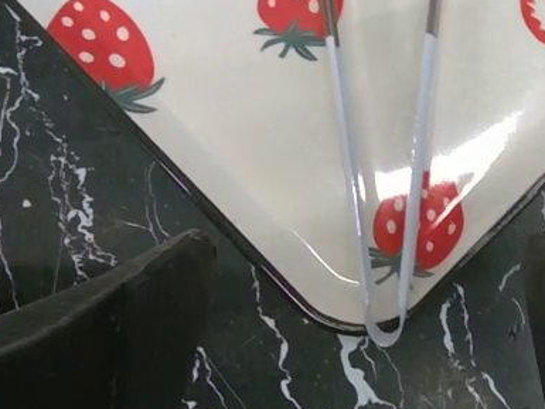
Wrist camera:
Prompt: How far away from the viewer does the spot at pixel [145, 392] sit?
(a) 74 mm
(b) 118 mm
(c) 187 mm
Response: b

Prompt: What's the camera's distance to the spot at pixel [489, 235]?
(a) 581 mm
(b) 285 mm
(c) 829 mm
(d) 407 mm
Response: b

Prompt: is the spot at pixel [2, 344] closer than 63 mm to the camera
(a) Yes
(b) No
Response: b

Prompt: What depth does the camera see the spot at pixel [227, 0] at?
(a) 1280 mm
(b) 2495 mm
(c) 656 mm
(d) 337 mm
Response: d

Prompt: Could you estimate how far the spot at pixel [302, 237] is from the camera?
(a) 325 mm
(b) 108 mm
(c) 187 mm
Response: a

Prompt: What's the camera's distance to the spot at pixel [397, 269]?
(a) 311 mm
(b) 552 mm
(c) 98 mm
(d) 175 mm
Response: a

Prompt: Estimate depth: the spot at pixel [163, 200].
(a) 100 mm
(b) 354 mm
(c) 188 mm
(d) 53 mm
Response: b

